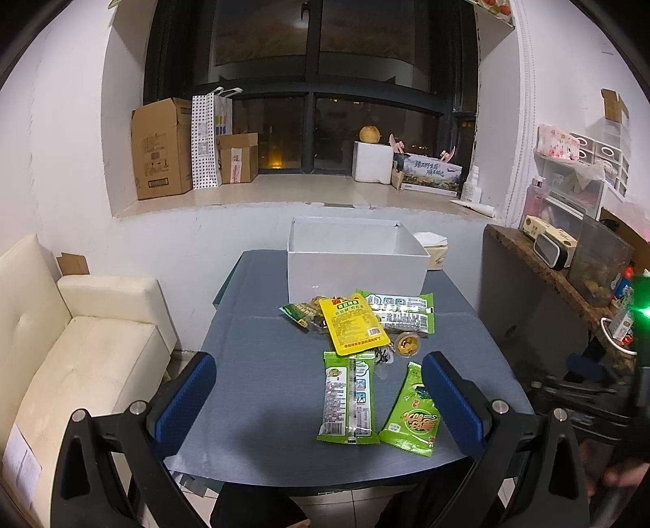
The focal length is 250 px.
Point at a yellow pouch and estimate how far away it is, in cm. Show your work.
Location: (352, 323)
Edges: (328, 332), (375, 314)
Size in pixels = sqrt((375 - 328)^2 + (332 - 314)^2) = 50 px
Actual size ≈ 8.6 cm
Depth = focal length * actual size / size in pixels = 250 * 8.6 / 50 = 43.0 cm
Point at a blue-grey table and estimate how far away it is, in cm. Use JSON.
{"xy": [252, 366], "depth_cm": 37.7}
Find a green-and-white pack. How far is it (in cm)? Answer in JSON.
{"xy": [400, 313], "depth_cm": 43.6}
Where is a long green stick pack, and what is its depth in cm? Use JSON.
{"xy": [348, 396], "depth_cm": 31.6}
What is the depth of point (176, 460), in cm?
22.1
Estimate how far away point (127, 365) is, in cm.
60.0
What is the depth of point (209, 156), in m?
0.823
